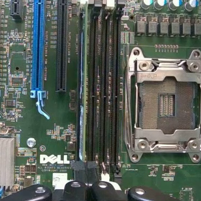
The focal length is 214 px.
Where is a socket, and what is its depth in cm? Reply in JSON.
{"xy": [167, 103], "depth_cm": 19.1}
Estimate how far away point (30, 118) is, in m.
0.19
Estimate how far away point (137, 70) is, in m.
0.19
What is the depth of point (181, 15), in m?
0.20
